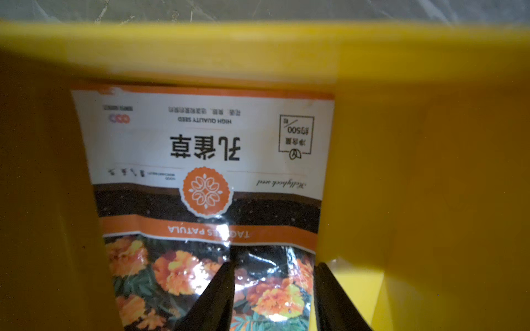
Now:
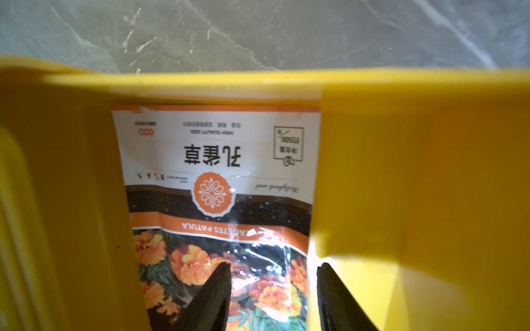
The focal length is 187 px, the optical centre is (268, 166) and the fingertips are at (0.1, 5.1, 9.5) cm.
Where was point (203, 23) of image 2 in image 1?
[186, 3]
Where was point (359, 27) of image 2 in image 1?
[352, 16]
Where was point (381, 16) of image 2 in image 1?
[374, 5]
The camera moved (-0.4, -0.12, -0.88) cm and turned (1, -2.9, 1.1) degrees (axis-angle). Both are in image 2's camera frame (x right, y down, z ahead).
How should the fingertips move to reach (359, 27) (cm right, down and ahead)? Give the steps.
Same point in image 1: (352, 16)
Lens distortion: small
With the camera's turn undone = (352, 16) rotated by (-1, 2.9, -1.1) degrees = (359, 16)
Parallax in y = 16 − 27 = -11 px
Pixels from centre = 16 − 166 = -150 px
Depth = (focal length × move down − pixels from centre × move ahead) / parallax = (187 × (-0.12) − (-150) × (-0.88)) / (-11) = (-22.44 − 132) / (-11) = -154.44 / (-11) = 14.0 cm
Right of the camera ≈ 6.8 cm
Down from the camera ≈ -9.7 cm
Offset = (right, down, depth) − fingertips = (6.8, -9.7, 14.0) − (0.1, 5.1, 9.5) = (6.7, -14.8, 4.5) cm
Between the fingers? no
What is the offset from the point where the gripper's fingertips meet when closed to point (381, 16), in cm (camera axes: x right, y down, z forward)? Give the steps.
Same point in image 1: (374, 5)
Lens distortion: small
With the camera's turn undone = (374, 5) rotated by (-1, 2.9, -1.1) degrees = (382, 4)
Parallax in y = 4 − 16 = -12 px
Pixels from centre = 4 − 166 = -162 px
Depth = (focal length × move down − pixels from centre × move ahead) / parallax = (187 × (-0.12) − (-162) × (-0.88)) / (-12) = (-22.44 − 142.56) / (-12) = -165 / (-12) = 13.8 cm
Right of the camera ≈ 8.3 cm
Down from the camera ≈ -10.4 cm
Offset = (right, down, depth) − fingertips = (8.3, -10.4, 13.8) − (0.1, 5.1, 9.5) = (8.2, -15.5, 4.3) cm
Between the fingers? no
